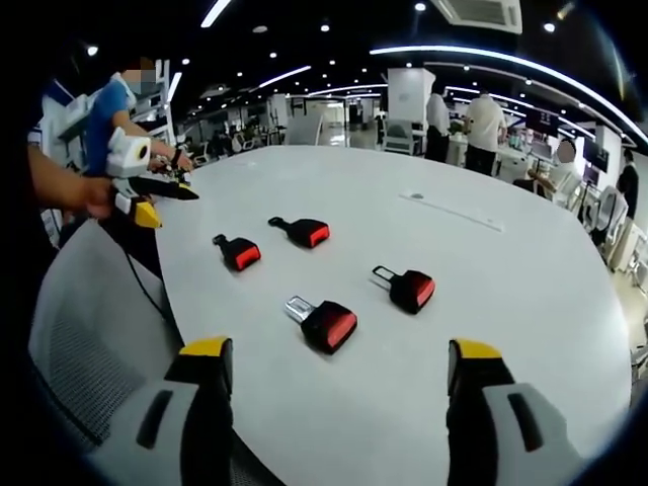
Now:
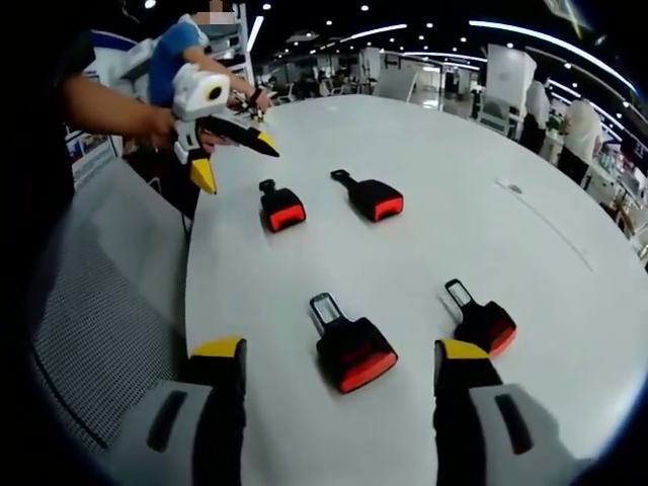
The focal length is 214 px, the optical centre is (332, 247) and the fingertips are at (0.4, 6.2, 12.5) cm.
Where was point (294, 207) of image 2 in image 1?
[250, 248]
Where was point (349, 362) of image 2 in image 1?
[326, 325]
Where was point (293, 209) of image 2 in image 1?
[250, 250]
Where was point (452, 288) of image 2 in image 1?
[378, 271]
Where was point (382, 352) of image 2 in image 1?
[345, 314]
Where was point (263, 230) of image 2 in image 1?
[230, 272]
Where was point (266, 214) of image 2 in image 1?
[230, 258]
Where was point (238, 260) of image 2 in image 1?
[217, 297]
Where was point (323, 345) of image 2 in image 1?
[305, 326]
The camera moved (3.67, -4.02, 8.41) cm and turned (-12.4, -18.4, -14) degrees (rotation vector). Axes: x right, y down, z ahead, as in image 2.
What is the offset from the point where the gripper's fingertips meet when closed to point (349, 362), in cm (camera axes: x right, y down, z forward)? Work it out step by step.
In image 1: (326, 325)
Lens distortion: too large to triangulate
Estimated depth ~ 12.9 cm
Right of the camera ~ 1.2 cm
Down from the camera ~ 7.7 cm
Offset = (right, down, depth) - fingertips = (1.2, 7.7, 12.9) - (0.4, 6.2, 12.5) = (0.8, 1.5, 0.4) cm
Between the fingers? maybe
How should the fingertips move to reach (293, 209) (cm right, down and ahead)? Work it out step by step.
In image 1: (250, 250)
Lens distortion: too large to triangulate
Estimated depth ~ 26.1 cm
Right of the camera ~ -4.9 cm
Down from the camera ~ -4.8 cm
Offset = (right, down, depth) - fingertips = (-4.9, -4.8, 26.1) - (0.4, 6.2, 12.5) = (-5.3, -11.0, 13.6) cm
Between the fingers? no
